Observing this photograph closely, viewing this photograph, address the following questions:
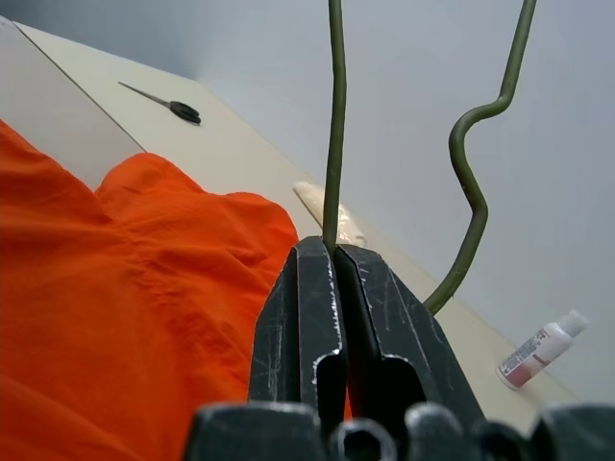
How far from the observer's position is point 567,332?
475mm

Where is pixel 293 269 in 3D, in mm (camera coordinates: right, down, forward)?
(-2, 8, 76)

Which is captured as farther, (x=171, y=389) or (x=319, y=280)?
(x=171, y=389)

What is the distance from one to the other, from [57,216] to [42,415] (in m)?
0.132

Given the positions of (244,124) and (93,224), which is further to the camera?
(244,124)

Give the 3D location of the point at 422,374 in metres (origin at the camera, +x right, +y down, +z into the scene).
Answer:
(0.018, 0.022, 0.057)

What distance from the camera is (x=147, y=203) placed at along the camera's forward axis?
1.006 ft

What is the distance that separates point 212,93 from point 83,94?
36.0 cm

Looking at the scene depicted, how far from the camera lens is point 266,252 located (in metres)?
0.365

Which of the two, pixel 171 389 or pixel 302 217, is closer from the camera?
pixel 171 389

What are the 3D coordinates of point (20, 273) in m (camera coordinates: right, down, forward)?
(-0.154, 0.025, 0.204)

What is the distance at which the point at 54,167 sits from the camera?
10.08 inches

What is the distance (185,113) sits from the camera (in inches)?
22.95

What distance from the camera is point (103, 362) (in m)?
0.190

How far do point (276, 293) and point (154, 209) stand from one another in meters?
0.254

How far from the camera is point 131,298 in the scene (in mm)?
227

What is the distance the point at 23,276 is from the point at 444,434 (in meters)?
0.231

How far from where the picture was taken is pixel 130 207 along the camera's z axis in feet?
0.956

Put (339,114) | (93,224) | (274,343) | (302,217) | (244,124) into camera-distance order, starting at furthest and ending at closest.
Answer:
(244,124), (302,217), (93,224), (339,114), (274,343)

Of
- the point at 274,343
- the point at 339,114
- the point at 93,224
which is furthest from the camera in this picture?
the point at 93,224

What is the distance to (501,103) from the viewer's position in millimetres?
112

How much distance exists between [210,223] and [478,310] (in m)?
0.513

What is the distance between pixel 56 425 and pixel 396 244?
1.952 ft
